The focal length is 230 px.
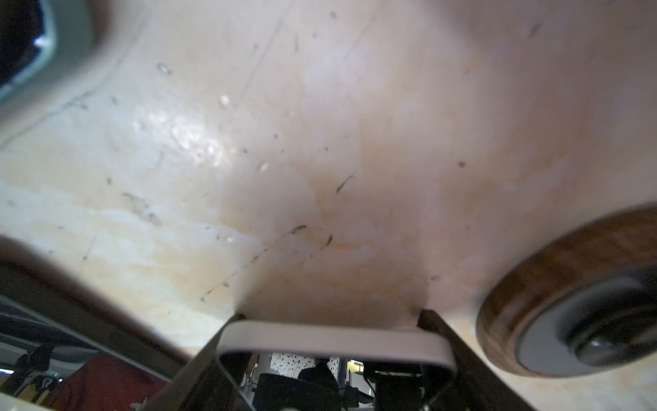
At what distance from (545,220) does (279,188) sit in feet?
0.284

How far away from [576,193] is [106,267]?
15.6 centimetres

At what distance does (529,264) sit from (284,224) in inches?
3.47

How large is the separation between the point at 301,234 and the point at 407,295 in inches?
1.96

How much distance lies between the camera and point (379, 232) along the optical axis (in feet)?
0.248

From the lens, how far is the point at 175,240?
75 millimetres

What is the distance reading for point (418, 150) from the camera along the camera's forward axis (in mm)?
62

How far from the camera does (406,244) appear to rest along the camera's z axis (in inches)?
3.10

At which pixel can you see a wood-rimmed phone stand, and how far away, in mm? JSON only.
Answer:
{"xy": [569, 302], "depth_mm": 79}

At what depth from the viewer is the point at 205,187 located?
66 mm

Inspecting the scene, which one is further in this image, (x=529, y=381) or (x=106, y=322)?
(x=529, y=381)

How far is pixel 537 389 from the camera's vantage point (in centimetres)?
14.0

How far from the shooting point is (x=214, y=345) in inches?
2.92

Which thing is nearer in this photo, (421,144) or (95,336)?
(421,144)

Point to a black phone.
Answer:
(334, 340)

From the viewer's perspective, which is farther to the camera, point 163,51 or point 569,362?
point 569,362

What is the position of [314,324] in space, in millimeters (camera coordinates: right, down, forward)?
(-8, 50, 99)

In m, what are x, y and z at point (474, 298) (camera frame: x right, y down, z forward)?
(0.058, 0.037, 0.094)

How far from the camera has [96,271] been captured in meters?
0.079
